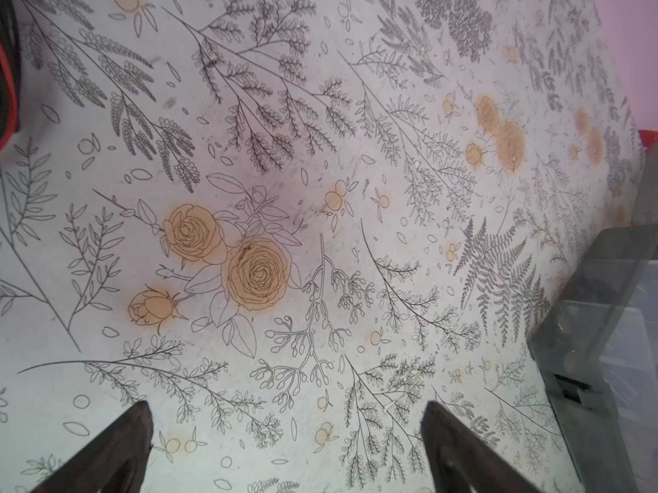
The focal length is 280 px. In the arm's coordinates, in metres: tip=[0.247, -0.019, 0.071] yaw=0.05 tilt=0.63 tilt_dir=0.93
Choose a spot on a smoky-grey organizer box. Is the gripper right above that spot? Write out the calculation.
Smoky-grey organizer box: at (610, 351)
Where the gripper would land: (236, 356)
Offset right in the picture ≈ 0.308 m
Offset up in the picture ≈ -0.021 m
Picture right, in the arm's axes = (cos(yaw), sin(yaw)) = (cos(0.05), sin(0.05)) = (0.999, 0.050)
Picture up, in the arm's axes = (-sin(yaw), cos(yaw)) = (-0.050, 0.999)
Move = offset right * picture right + offset up * picture up = 0.308 * (0.999, 0.050) + (-0.021) * (-0.050, 0.999) = (0.309, -0.006) m
New position = tip + move = (0.247, -0.019) + (0.309, -0.006) = (0.556, -0.025) m
Length of the move = sqrt(0.309^2 + (-0.006)^2) = 0.309 m
Lined up (within 0.02 m)? 0.309 >= 0.02, so no
